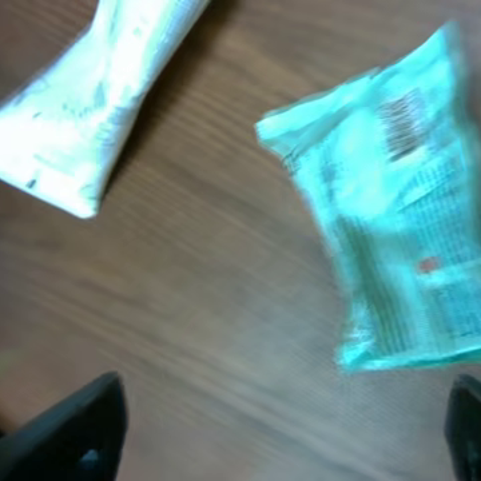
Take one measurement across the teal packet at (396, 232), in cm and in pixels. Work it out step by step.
True size ≈ 12.3 cm
Edges: (356, 78), (432, 365)
Apparent size = sqrt((432 - 356)^2 + (365 - 78)^2) = 297 px
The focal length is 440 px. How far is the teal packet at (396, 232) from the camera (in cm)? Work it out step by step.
Depth = focal length * true size / apparent size = 440 * 12.3 / 297 = 18.2 cm
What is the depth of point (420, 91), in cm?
17.0
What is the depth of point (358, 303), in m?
0.18
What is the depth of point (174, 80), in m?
0.23
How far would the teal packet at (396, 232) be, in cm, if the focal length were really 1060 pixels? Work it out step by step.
Depth = focal length * true size / apparent size = 1060 * 12.3 / 297 = 43.9 cm
